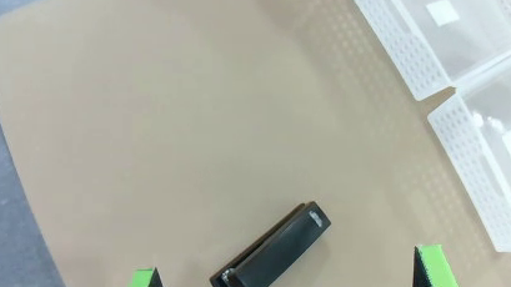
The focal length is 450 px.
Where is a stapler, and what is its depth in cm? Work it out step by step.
Pixel: (270, 252)
Edges: (259, 239), (284, 270)
Size in the image = √((284 - 259)² + (270 - 239)²) = 40 px
Physical size ≈ 3.5 cm
Depth = focal length × physical size / size in the image = 450 × 3.5 / 40 = 39.4 cm
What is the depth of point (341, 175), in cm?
47.1
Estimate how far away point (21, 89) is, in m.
0.409
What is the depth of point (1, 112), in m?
0.397
